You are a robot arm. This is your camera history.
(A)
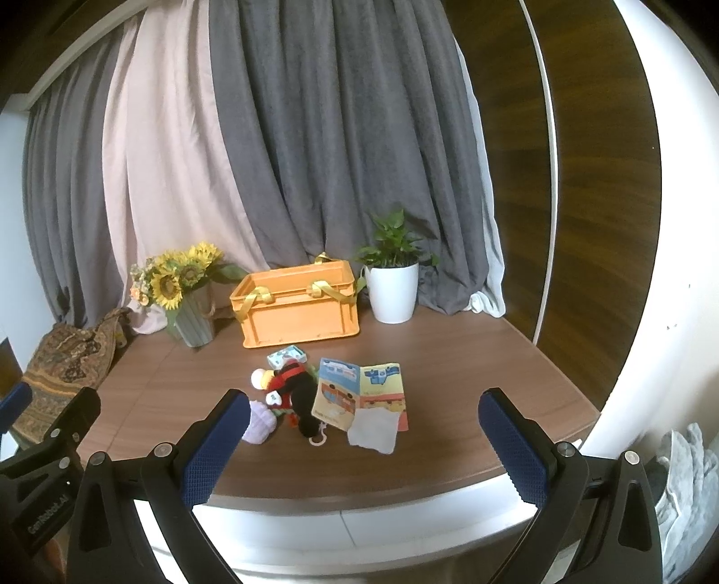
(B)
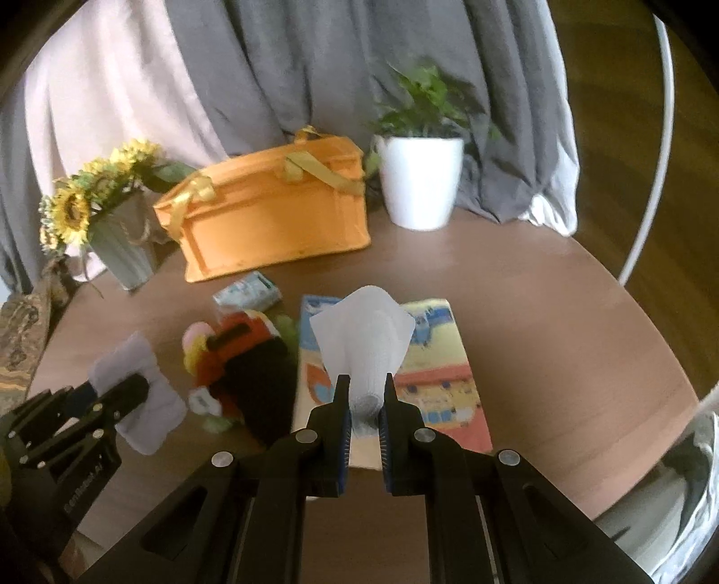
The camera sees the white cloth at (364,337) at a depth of 12 cm.
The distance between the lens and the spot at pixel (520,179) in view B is 38 cm.
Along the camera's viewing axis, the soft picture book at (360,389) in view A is 48 cm out.
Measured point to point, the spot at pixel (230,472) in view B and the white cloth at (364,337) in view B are 8 cm apart.
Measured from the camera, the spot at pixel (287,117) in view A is 56 cm away.
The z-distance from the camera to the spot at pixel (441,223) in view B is 42 cm.
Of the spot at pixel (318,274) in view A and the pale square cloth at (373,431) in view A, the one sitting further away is the spot at pixel (318,274) in view A.
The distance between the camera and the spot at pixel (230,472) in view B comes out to 6 cm.
